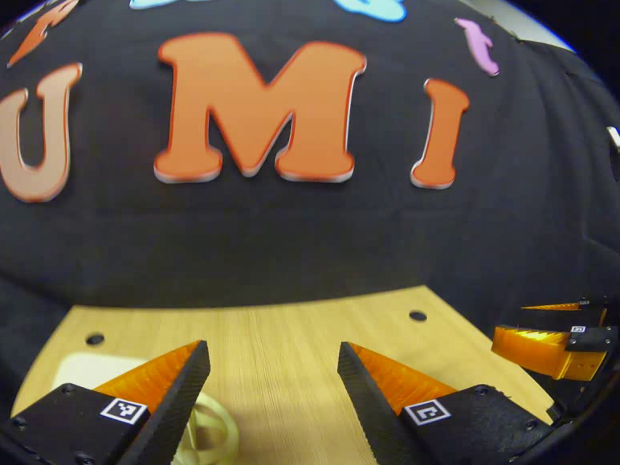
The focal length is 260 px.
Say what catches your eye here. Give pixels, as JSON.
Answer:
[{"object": "tabletop", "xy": [283, 328]}]

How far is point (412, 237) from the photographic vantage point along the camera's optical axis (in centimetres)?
58.2

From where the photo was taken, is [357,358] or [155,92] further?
[155,92]

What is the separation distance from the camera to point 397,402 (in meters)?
0.077

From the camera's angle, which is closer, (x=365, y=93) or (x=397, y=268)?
(x=365, y=93)

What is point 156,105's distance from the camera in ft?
0.990

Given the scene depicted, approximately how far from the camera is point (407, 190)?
51.4cm

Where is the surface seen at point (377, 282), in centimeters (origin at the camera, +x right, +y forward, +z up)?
(17.3, 62.7, -14.1)

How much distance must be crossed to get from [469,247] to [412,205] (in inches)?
10.11

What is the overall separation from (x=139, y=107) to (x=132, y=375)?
416mm

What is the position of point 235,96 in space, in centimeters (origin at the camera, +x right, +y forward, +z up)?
(-10.3, 32.7, 23.5)

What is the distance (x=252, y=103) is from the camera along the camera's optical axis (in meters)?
0.338

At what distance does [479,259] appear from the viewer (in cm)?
63.4

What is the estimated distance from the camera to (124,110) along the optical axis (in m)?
0.287

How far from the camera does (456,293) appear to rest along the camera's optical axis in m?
0.680

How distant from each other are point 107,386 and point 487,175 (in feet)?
2.489

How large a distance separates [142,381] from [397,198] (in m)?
0.536

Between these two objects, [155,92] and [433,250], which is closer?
[155,92]
